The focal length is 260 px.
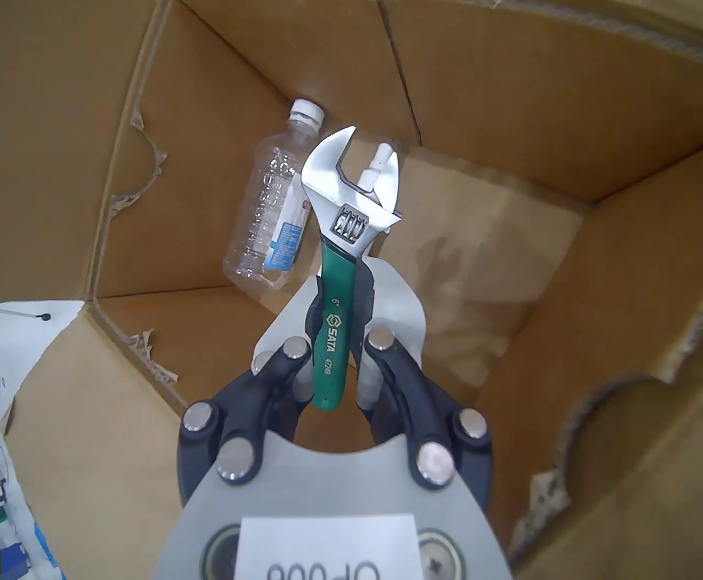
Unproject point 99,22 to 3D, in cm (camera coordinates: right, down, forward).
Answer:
(-13.6, -14.4, 12.7)

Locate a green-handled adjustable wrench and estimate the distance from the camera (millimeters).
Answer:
(338,265), 121 millimeters

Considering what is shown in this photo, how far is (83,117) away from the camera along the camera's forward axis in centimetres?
14.4

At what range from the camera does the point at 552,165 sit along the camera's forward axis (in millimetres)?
153

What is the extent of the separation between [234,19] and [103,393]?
250 millimetres

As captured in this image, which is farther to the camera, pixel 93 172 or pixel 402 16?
pixel 93 172

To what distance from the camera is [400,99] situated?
163mm

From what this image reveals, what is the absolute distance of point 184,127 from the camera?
0.190m

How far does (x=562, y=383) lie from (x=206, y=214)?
0.282m

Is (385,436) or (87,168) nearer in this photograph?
(385,436)

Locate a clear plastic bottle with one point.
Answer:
[271,218]

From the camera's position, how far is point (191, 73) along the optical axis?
0.176 metres

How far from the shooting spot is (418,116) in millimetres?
173

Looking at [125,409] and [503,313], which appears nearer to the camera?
[125,409]

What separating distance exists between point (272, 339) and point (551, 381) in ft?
0.488

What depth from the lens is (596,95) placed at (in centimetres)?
9.0

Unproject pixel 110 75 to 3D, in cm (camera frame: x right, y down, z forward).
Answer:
(-13.9, -12.2, 14.4)

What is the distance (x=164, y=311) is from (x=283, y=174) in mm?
159

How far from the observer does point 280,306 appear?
0.297 metres
